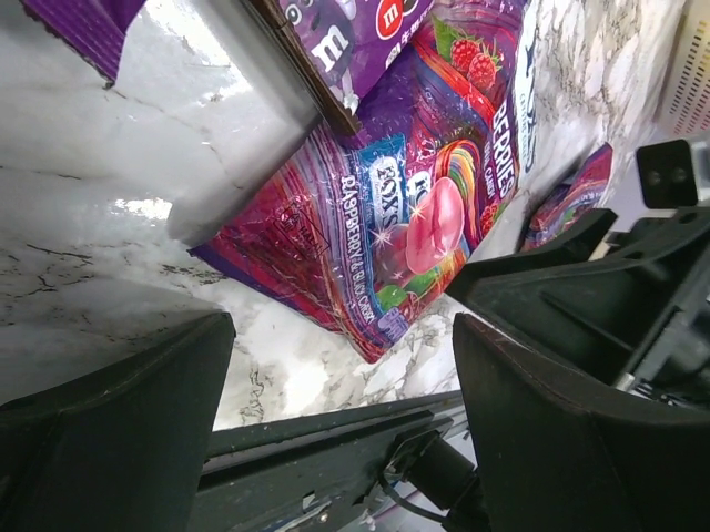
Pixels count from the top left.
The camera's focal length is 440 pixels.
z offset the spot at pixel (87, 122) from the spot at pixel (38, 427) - 2.5 cm
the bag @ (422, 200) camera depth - 15.5 cm
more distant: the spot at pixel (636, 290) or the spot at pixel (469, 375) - the spot at pixel (636, 290)
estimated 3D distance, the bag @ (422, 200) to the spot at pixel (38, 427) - 12.5 cm
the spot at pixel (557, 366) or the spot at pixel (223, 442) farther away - the spot at pixel (223, 442)
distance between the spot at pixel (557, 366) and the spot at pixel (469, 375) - 3.7 cm
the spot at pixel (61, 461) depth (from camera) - 6.7 cm
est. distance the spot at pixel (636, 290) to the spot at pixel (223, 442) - 20.8 cm
